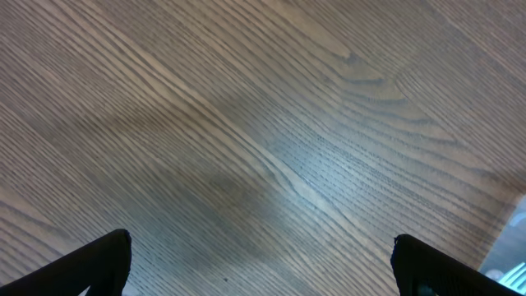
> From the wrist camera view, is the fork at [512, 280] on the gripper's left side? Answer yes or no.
no
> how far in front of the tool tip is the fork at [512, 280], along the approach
3.9 inches or so.
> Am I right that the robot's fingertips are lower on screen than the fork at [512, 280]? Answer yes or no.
No.
